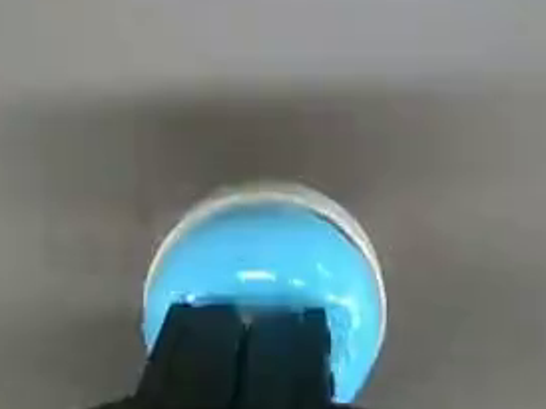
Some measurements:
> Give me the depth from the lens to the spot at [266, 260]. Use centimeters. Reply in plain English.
The spot at [266, 260] appears at a camera distance of 18.2 cm.
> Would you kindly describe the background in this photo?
The background is a plain, blurry expanse of greyish-brown tones, paler towards the top.
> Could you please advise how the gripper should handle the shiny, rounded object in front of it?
Please close the fingers gently and check that the grip is secure before lifting, as its smooth surface could be slippery.
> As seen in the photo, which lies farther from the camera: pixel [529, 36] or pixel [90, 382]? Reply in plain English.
Measured from the camera, the farther of pixel [529, 36] and pixel [90, 382] is pixel [90, 382].
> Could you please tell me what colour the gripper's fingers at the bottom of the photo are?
The gripper's fingers are black.
